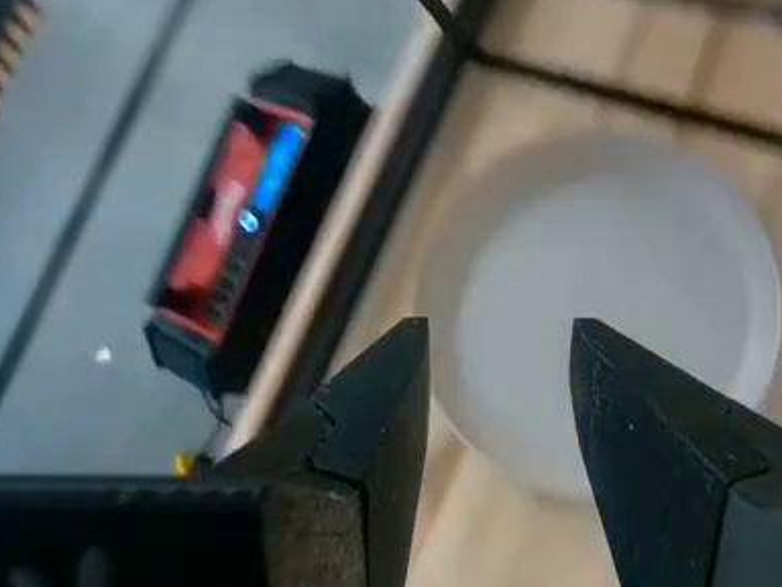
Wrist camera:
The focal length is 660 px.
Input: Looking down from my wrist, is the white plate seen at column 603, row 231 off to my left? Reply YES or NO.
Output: NO.
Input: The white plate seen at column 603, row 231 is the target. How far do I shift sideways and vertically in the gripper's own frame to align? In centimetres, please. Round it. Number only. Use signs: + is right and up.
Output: (7, -7)
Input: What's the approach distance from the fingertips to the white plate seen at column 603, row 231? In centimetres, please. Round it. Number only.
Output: 24
